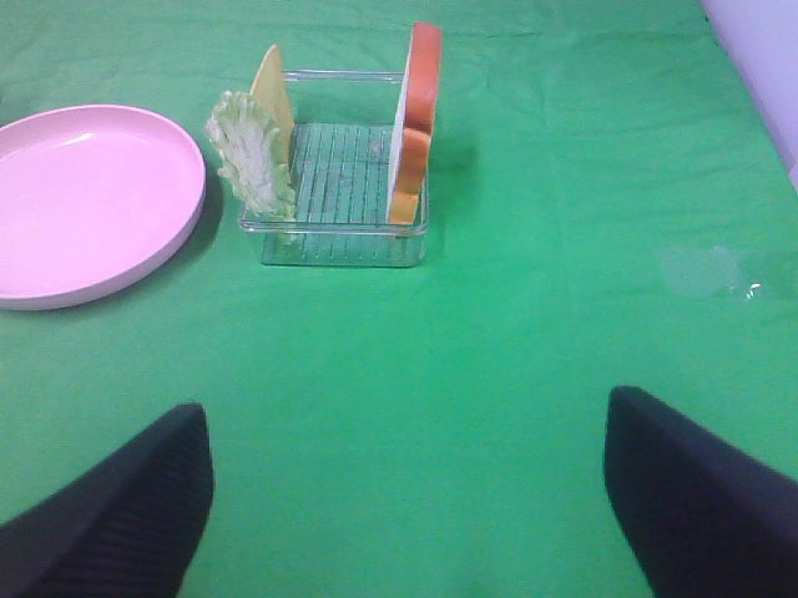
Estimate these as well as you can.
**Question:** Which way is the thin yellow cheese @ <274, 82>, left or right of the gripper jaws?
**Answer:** Left

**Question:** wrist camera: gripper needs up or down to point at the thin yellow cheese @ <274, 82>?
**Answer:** Up

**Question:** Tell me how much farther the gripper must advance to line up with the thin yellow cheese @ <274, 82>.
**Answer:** 43.7 cm

